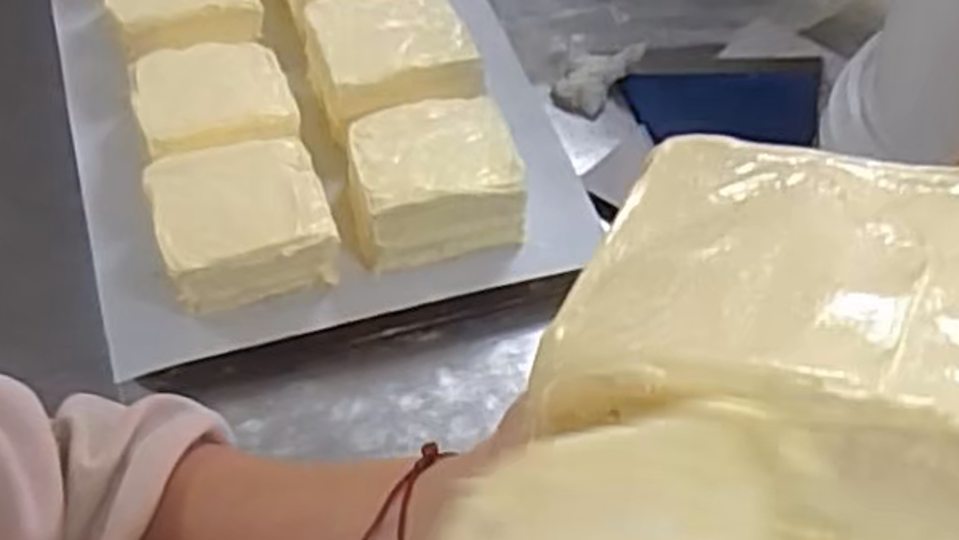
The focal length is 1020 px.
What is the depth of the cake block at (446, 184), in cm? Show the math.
Opposite edges: (346, 185), (527, 185)
Actual size ≈ 14.0 cm
Apparent size = 527 − 346 = 181 px
Depth = focal length × actual size / apparent size = 1020 × 14.0 / 181 = 78.9 cm
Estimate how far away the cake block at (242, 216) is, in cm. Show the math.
Opposite edges: (155, 244), (328, 199)
Actual size ≈ 13.5 cm
Apparent size = √((328 − 155)² + (244 − 199)²) = 179 px
Depth = focal length × actual size / apparent size = 1020 × 13.5 / 179 = 76.9 cm
